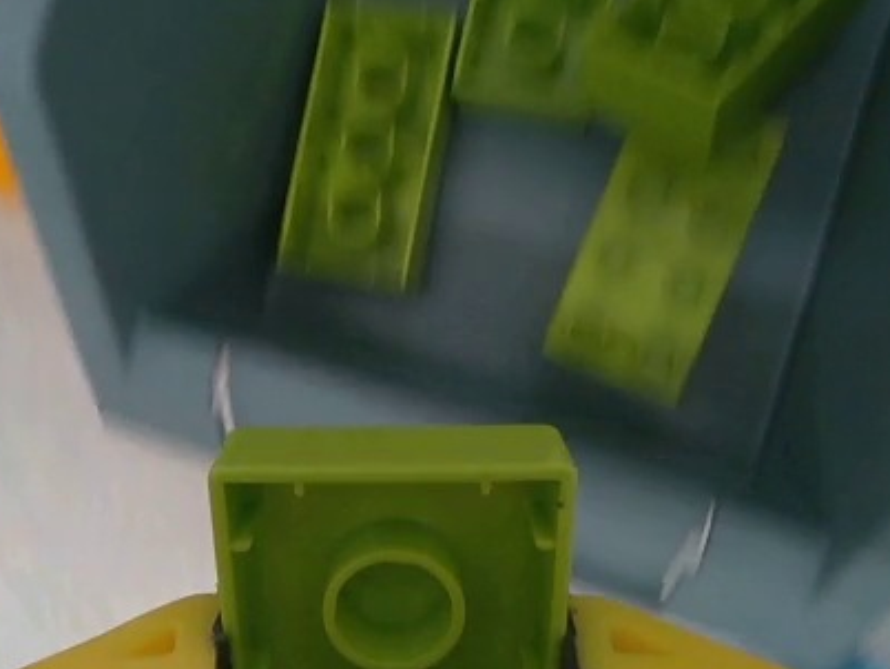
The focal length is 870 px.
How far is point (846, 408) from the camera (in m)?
0.164
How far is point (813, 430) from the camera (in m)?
0.178
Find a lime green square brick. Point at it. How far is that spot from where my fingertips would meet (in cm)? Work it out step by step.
Where the fingertips would meet: pixel (395, 648), depth ≈ 9.3 cm
Lime green square brick: pixel (395, 559), depth ≈ 7.6 cm
Forward = object depth − fingertip depth = 7.6 − 9.3 = -1.7 cm
Right of the fingertips ≈ 0.0 cm
Down from the fingertips ≈ -1.4 cm
Total distance = √(forward² + right² + down²) = √((-1.7)² + 0.0² + (-1.4)²) = 2.2 cm
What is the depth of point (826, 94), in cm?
20.3
